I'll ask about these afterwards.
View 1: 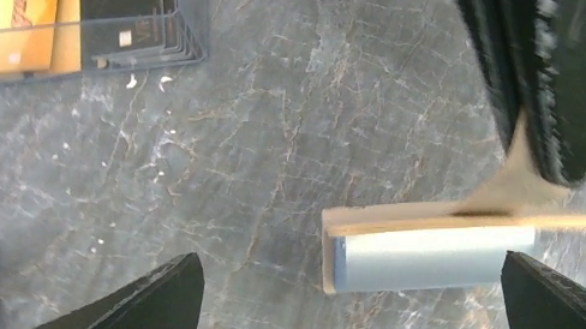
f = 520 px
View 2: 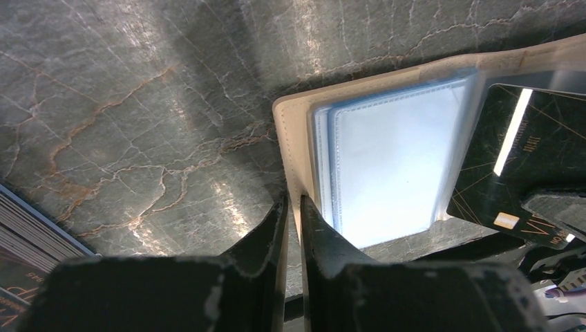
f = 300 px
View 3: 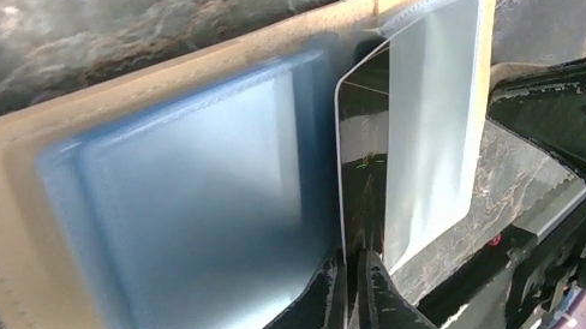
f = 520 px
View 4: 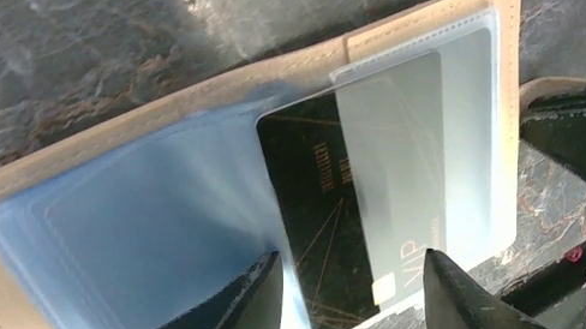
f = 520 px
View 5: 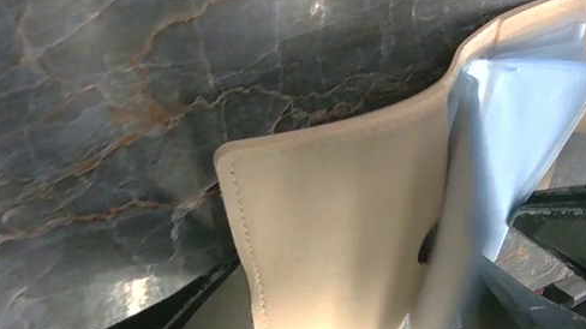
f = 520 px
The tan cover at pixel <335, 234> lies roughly 1 cm from the fingertips.
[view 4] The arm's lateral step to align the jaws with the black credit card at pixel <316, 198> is 1 cm left.
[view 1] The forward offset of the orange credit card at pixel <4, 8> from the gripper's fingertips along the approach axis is 27 cm.
